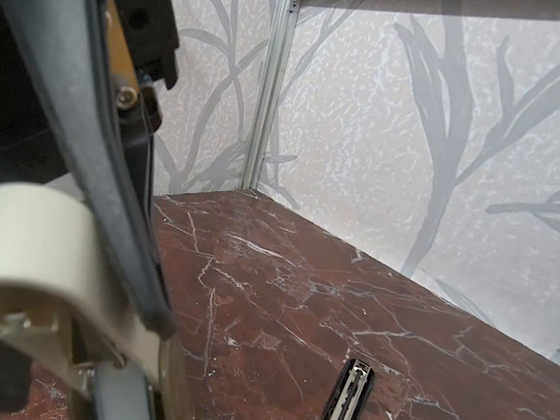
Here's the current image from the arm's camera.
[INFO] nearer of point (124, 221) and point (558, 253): point (124, 221)
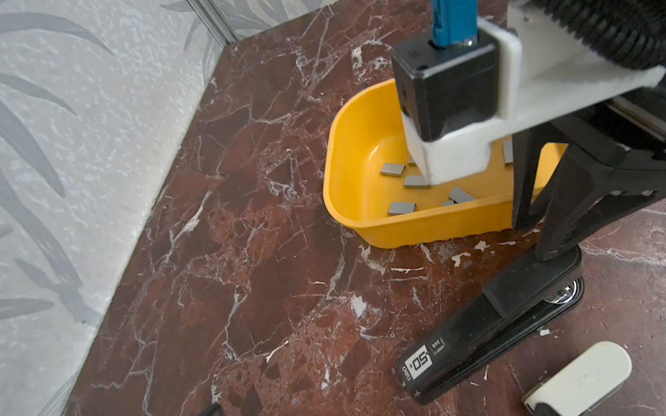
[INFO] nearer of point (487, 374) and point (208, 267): point (487, 374)
